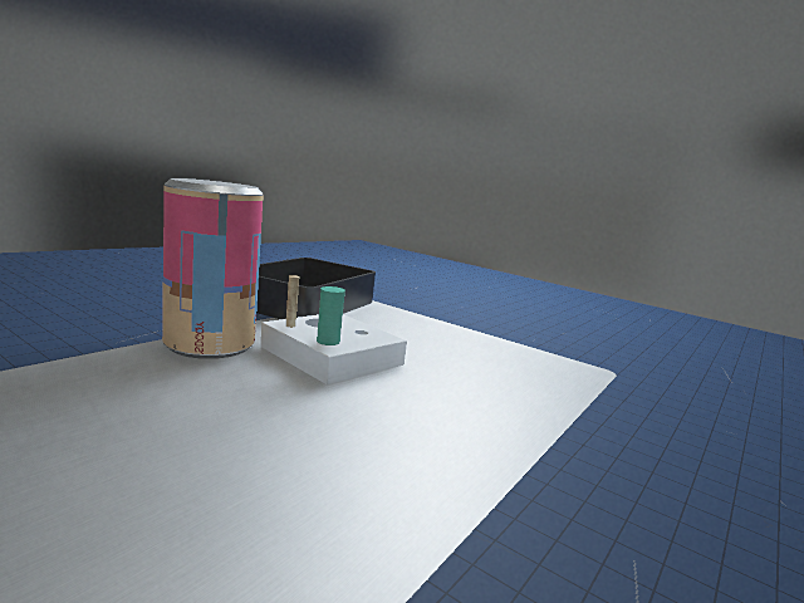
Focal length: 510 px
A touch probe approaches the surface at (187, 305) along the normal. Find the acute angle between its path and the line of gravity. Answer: approximately 90°
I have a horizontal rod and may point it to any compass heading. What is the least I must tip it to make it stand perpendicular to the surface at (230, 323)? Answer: approximately 0°
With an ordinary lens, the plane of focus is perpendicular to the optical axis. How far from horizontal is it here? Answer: approximately 76°
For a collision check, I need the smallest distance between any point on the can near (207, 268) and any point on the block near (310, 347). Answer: approximately 0.4 cm
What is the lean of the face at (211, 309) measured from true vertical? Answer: approximately 0°
